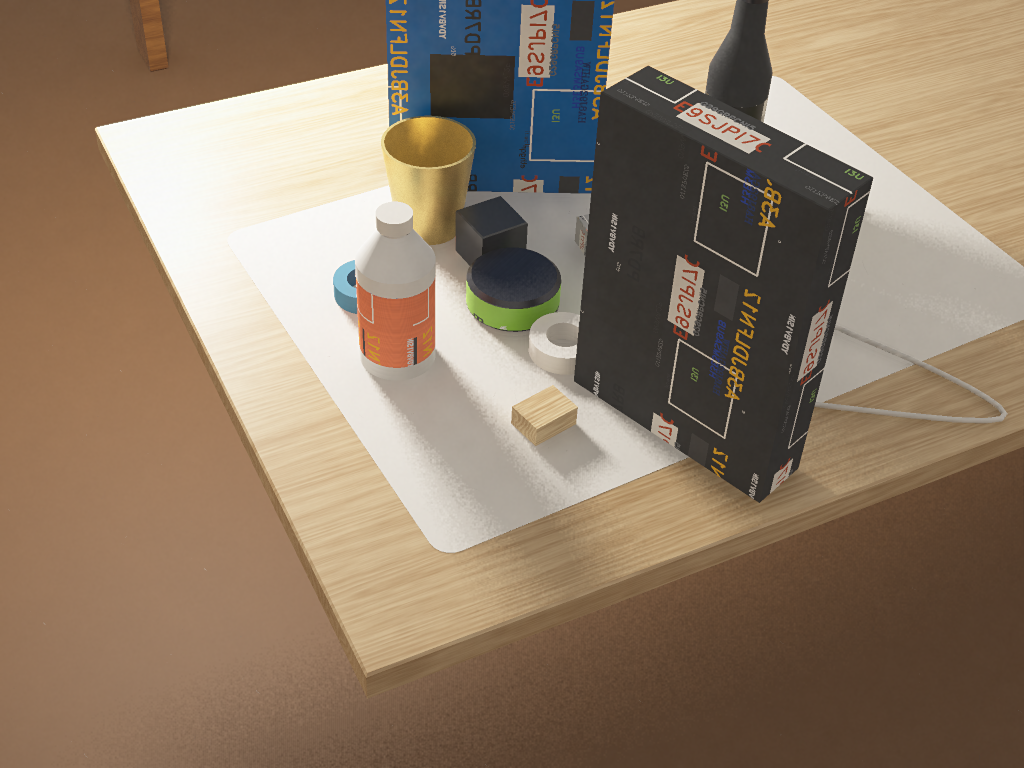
Q: The box at (713, 276) or point (503, 103): which one is farther away from the camera?
A: point (503, 103)
Q: Point (257, 156) or point (336, 347): which one is farther away from the camera?
A: point (257, 156)
Q: Point (865, 75) or point (432, 303): which one is farther away from the camera?
A: point (865, 75)
